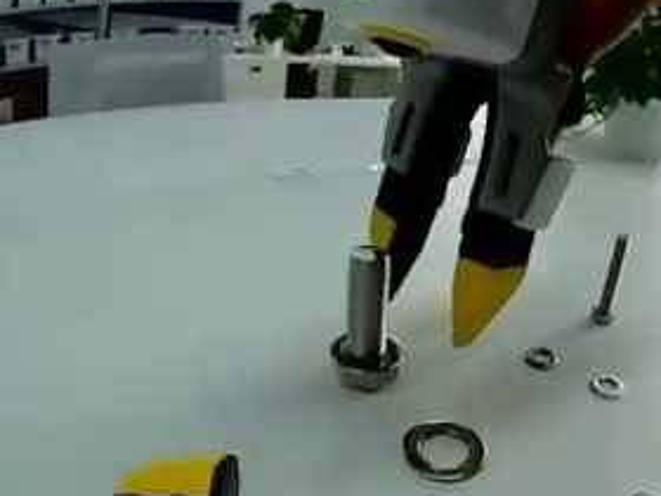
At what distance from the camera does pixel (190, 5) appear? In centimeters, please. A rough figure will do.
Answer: 480
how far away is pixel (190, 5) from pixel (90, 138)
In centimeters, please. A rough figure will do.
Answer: 483
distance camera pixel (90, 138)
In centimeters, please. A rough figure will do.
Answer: 76
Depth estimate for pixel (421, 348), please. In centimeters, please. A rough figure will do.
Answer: 27
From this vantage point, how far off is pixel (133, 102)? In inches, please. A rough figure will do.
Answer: 45
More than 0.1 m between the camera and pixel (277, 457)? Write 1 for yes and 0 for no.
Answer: 1
